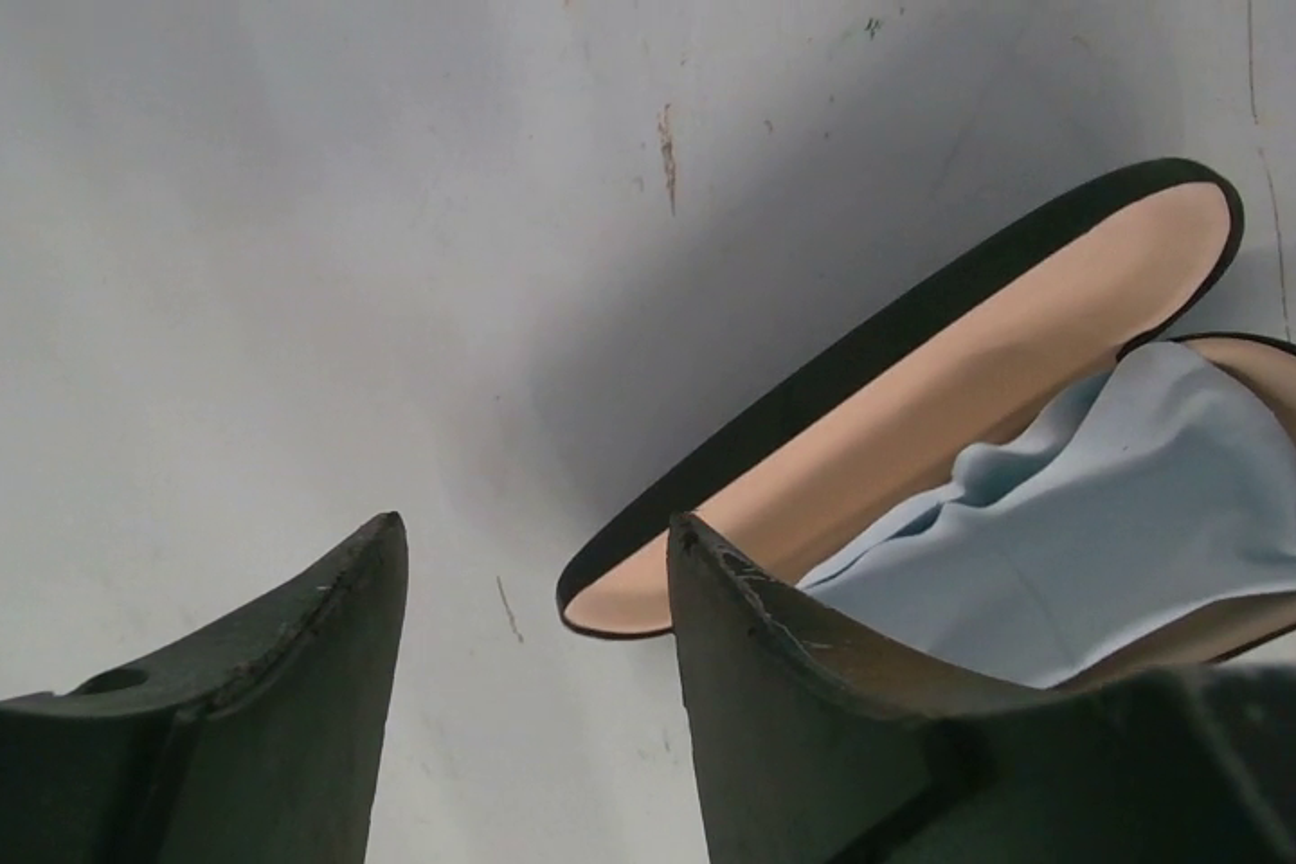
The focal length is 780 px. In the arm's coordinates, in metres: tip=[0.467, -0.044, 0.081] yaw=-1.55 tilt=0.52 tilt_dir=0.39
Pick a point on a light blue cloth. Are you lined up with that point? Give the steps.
Light blue cloth: at (1120, 521)
Spot straight below the gripper: (586, 405)
Gap right in the picture ≈ 0.123 m
Gap up in the picture ≈ -0.010 m
Picture right, in the arm's axes = (cos(yaw), sin(yaw)) = (cos(-1.55), sin(-1.55)) = (0.021, -1.000)
Picture up, in the arm's axes = (-sin(yaw), cos(yaw)) = (1.000, 0.021)
Move = gap right × picture right + gap up × picture up = 0.123 × (0.021, -1.000) + (-0.010) × (1.000, 0.021) = (-0.007, -0.123) m
Goal = tip + move = (0.467, -0.044) + (-0.007, -0.123) = (0.460, -0.167) m
Length of the move = √((-0.007)² + (-0.123)²) = 0.123 m
Lined up (within 0.02 m)? 0.123 ≥ 0.02, so no
